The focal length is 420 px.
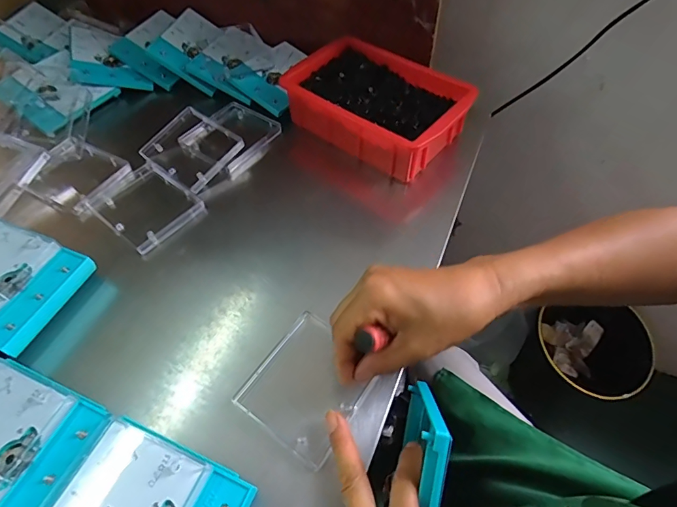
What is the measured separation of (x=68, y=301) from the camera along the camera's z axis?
1.264 feet

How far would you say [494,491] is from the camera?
0.483 m

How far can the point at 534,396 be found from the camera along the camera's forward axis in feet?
3.628

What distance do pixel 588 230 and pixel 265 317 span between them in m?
0.268

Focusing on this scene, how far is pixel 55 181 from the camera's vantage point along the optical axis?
1.646ft

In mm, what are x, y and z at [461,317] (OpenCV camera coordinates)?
(79, 41, 268)

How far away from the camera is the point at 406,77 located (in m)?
0.519

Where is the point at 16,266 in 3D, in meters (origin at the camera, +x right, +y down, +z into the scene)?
(-0.286, 0.011, 0.369)

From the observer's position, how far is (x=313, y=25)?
21.52 inches

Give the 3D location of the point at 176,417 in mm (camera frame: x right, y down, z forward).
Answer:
(-126, 128, 326)

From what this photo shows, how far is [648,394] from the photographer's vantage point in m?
1.100

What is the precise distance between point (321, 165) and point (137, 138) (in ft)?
0.909

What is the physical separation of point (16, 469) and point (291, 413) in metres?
0.184

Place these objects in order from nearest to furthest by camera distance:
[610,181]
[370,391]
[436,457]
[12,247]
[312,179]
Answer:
[436,457] < [370,391] < [12,247] < [312,179] < [610,181]

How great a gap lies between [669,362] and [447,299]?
1166mm

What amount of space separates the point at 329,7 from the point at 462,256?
0.668m

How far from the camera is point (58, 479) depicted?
0.898 ft

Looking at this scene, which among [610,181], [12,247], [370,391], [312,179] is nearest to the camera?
[370,391]

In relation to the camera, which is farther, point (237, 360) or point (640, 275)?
point (237, 360)

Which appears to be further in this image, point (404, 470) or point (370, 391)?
point (370, 391)

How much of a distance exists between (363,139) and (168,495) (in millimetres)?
372

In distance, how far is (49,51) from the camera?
1.849ft
